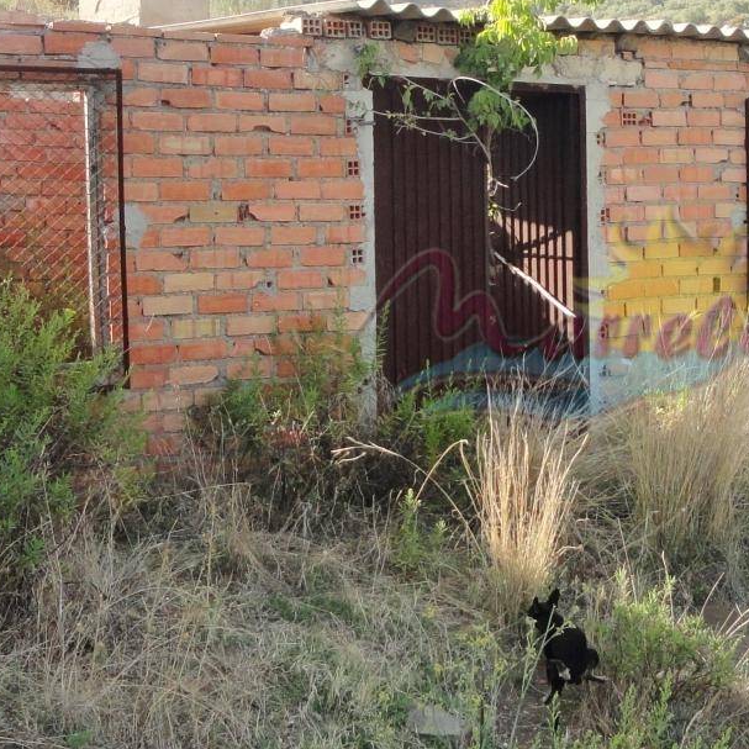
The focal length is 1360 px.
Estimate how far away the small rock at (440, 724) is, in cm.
438.3
